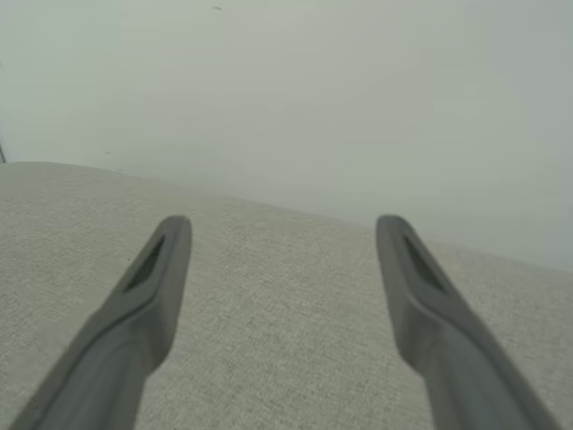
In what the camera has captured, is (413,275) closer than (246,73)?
Yes

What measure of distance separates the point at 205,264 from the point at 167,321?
0.791 feet

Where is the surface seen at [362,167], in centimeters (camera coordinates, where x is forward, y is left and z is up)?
(56.6, -9.2, 5.8)

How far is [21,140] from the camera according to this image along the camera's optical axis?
3.024 ft

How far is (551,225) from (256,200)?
1.224 ft

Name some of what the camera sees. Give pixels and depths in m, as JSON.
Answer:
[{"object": "pale plain wall", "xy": [436, 6], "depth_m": 0.450}]

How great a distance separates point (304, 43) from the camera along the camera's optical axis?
1.755ft

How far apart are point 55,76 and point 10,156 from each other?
0.942ft

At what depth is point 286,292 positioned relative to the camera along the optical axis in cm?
29.1

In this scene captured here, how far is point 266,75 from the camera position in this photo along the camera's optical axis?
577 millimetres

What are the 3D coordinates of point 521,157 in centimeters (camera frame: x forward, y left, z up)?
(47.3, -24.0, 5.9)

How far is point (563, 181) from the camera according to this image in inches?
18.21

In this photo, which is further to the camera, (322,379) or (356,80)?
(356,80)

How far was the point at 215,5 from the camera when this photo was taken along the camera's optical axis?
0.572 m

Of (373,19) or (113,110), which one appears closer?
(373,19)

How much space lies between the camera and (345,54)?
20.34 inches

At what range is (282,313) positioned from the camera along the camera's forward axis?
0.271 metres

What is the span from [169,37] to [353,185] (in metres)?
0.324
